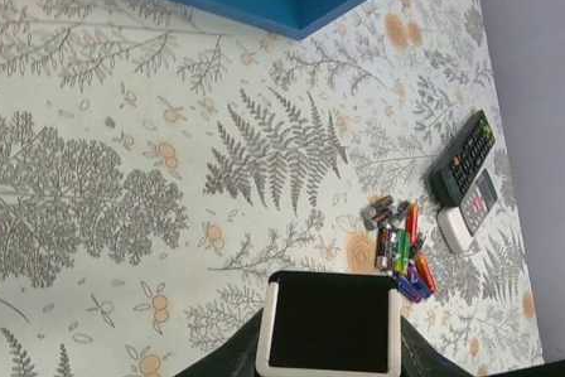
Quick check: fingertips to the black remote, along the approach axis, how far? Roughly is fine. 34cm from the fingertips.
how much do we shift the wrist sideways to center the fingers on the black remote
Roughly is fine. Best guess: 13cm to the right.
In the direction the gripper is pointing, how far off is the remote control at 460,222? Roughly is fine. 30cm more.
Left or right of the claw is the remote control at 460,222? Easy: right.
